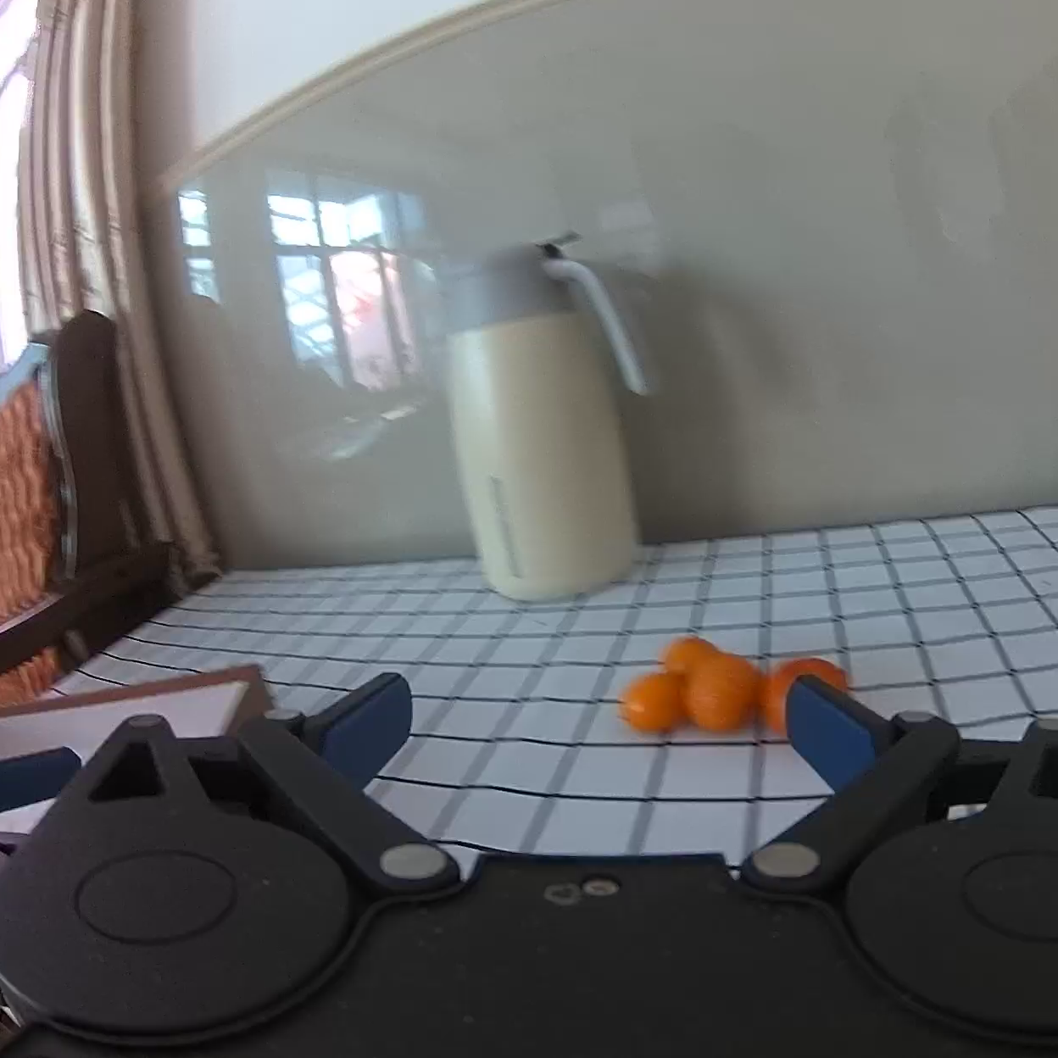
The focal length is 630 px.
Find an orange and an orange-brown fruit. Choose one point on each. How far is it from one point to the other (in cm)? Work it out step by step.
Orange: at (652, 704), depth ~ 30.4 cm
Orange-brown fruit: at (723, 684), depth ~ 28.9 cm
Difference in the image plane ~ 3.5 cm
Depth difference = 30.4 - 28.9 = 1.5 cm
Total distance = sqrt(difference in the image plane**2 + depth difference**2) = sqrt(3.5**2 + 1.5**2) = 3.8 cm
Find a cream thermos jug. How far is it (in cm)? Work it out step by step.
Location: (534, 416)
Edge pixels: (531, 245), (572, 593)
Span in the image = sqrt((572 - 531)**2 + (593 - 245)**2) = 350 px
Real span ~ 26.3 cm
Depth = focal length * real span / span in the image = 630 * 26.3 / 350 = 47.3 cm
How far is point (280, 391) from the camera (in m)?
0.665
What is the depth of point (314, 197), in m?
0.577
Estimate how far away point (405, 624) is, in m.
0.496
